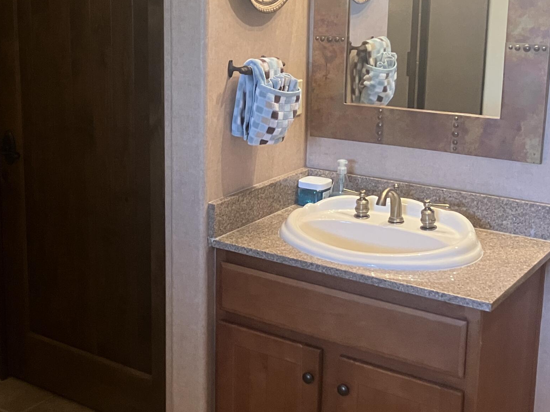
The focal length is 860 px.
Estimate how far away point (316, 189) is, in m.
2.767
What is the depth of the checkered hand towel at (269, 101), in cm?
245.6
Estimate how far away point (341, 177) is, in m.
2.702
